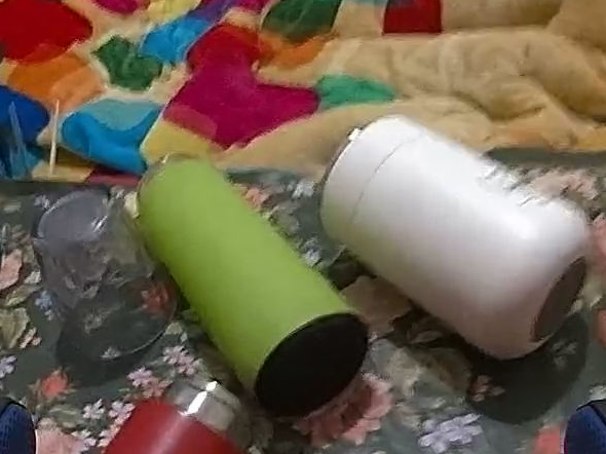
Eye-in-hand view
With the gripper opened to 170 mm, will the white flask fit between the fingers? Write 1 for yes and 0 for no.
1
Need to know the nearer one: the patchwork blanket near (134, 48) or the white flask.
the white flask
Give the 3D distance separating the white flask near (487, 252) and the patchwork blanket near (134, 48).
723 mm
